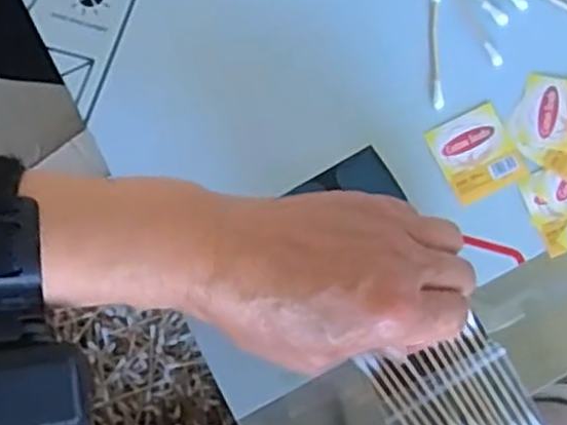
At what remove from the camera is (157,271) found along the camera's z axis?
29.1 centimetres

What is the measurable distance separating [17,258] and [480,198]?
22.2cm

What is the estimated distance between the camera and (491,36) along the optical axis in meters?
0.401

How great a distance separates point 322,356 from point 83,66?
209 millimetres

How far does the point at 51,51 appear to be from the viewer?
1.390 ft

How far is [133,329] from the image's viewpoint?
29.73 inches

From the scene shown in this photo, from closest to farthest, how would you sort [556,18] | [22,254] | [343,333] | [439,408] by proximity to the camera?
[22,254] → [343,333] → [439,408] → [556,18]

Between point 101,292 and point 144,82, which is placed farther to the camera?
point 144,82

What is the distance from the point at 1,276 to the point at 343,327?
0.412 feet

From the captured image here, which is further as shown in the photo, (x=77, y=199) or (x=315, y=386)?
(x=315, y=386)

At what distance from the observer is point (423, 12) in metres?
0.410

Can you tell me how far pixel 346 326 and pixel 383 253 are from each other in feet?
0.116

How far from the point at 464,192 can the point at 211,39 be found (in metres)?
0.159

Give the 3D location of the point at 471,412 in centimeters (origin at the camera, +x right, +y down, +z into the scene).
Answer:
(8.8, 9.3, 35.1)

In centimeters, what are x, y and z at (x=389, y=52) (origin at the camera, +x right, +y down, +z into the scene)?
(5.7, -8.4, 40.8)

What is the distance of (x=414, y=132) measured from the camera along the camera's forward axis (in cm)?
39.5

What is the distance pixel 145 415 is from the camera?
2.442 ft

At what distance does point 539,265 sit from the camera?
373 mm

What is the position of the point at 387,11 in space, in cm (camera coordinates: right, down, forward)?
(5.6, -10.7, 41.3)

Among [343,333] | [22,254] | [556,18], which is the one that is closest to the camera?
[22,254]

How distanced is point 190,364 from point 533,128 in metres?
0.460

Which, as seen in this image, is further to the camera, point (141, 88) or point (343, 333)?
point (141, 88)

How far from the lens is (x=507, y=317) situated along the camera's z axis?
0.367 metres
